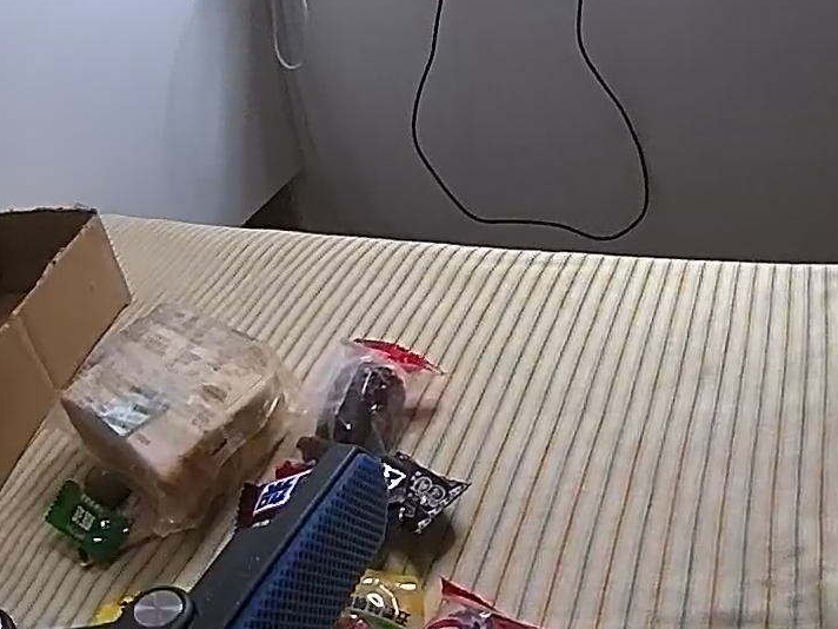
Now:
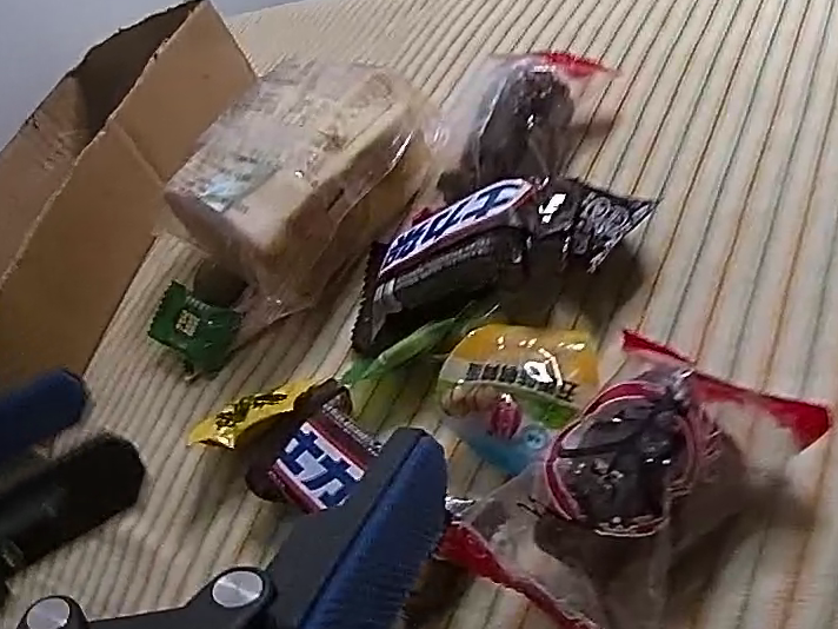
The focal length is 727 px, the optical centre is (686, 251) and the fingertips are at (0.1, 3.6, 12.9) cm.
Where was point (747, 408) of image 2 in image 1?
out of view
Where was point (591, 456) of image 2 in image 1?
out of view
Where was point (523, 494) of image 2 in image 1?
out of view
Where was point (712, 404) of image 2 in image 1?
out of view
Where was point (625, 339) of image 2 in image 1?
[443, 586]
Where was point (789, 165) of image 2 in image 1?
[566, 460]
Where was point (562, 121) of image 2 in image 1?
[396, 408]
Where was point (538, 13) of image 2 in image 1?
[377, 296]
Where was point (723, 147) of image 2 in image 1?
[517, 441]
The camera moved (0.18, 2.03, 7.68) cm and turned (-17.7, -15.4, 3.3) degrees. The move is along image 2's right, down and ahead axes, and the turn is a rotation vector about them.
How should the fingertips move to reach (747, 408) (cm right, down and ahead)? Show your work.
Match in image 1: out of view, so can't triangulate
Depth ≈ 14.3 cm
Right of the camera = (x − centre x) × depth ÷ focal length = (747 − 686) × 14.3 ÷ 727 = 1.2 cm
Down from the camera = (y − centre y) × depth ÷ focal length = (408 − 251) × 14.3 ÷ 727 = 3.1 cm
From the fingertips = (right, down, depth) − fingertips = (1.2, 3.1, 14.3) − (0.1, 3.6, 12.9) = (1.1, -0.5, 1.4) cm
Between the fingers? maybe
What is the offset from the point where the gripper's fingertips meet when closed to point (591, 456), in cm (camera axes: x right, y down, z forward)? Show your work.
Match in image 1: out of view, so can't triangulate
Depth ≈ 13.2 cm
Right of the camera = (x − centre x) × depth ÷ focal length = (591 − 686) × 13.2 ÷ 727 = -1.7 cm
Down from the camera = (y − centre y) × depth ÷ focal length = (456 − 251) × 13.2 ÷ 727 = 3.7 cm
From the fingertips = (right, down, depth) − fingertips = (-1.7, 3.7, 13.2) − (0.1, 3.6, 12.9) = (-1.8, 0.1, 0.3) cm
Between the fingers? yes
